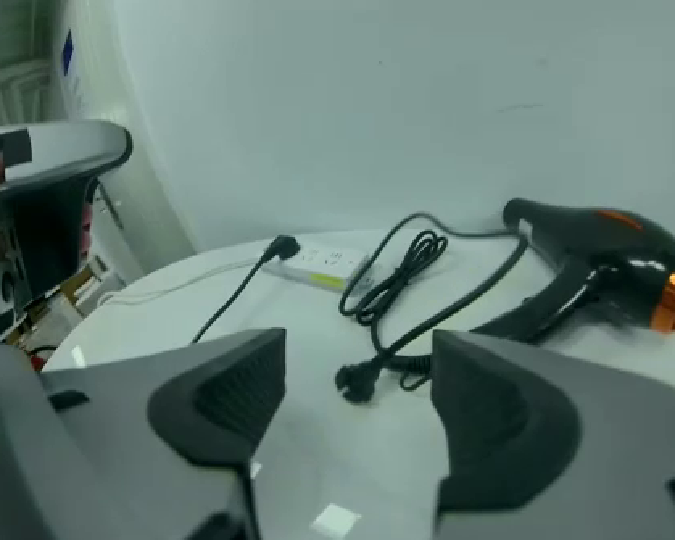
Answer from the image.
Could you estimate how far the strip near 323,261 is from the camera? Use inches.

12.1

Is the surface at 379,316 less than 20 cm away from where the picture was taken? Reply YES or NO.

NO

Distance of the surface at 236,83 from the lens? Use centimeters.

31.0

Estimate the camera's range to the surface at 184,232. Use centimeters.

68.0

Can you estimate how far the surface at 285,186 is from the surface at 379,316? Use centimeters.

27.5

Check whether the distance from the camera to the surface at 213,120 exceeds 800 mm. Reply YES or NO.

NO

